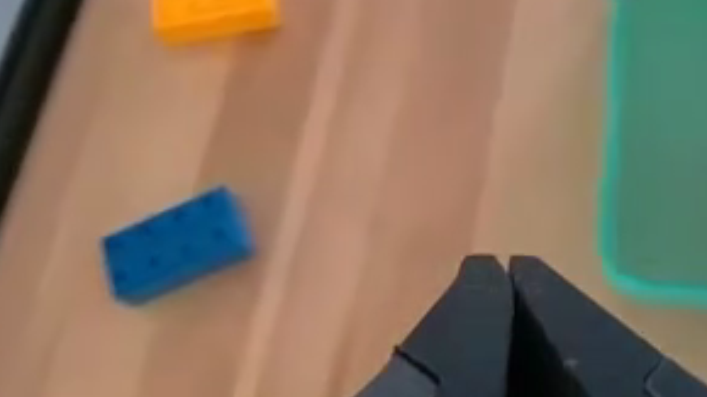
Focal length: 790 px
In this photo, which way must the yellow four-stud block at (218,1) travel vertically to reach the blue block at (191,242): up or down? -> Down
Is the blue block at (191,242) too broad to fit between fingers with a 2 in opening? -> Nope
